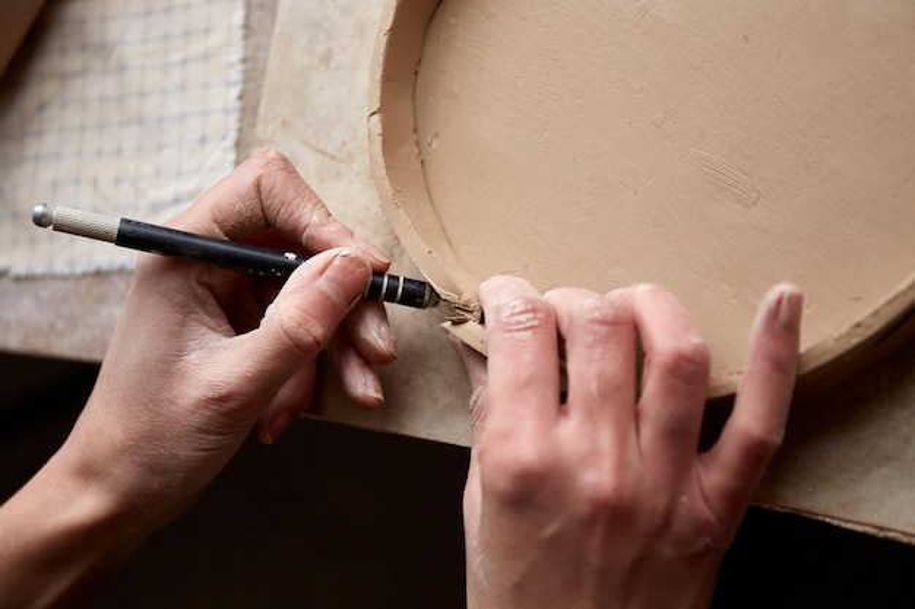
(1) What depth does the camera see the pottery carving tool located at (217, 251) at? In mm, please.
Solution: 408
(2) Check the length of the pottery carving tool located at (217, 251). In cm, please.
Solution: 13.5
